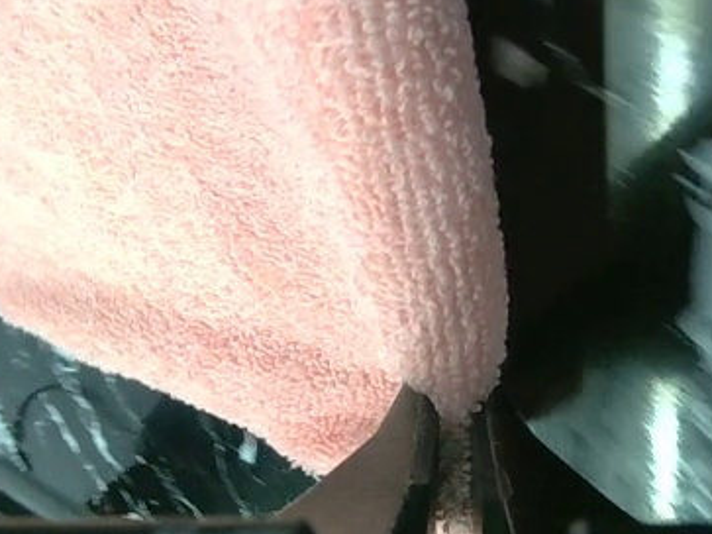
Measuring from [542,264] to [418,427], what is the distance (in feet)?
0.13

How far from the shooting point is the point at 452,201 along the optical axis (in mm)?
112

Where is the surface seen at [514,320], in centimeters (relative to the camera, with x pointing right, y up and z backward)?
(3.0, -1.0, -14.3)

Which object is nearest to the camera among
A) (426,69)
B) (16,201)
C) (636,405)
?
(426,69)

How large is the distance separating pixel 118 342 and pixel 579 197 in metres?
0.13

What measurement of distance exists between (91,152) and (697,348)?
0.431 feet

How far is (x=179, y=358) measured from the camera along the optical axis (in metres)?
0.19

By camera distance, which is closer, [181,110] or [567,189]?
[567,189]

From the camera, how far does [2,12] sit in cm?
17.2

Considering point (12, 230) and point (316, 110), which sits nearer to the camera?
point (316, 110)

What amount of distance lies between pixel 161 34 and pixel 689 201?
0.309ft

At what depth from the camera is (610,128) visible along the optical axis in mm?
110

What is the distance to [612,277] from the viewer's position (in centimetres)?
12.3

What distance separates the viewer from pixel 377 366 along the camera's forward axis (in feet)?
0.46

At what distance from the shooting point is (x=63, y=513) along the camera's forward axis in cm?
46.1

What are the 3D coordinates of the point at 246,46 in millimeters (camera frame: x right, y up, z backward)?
(-16, 32, -117)

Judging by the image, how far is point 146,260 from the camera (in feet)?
0.60
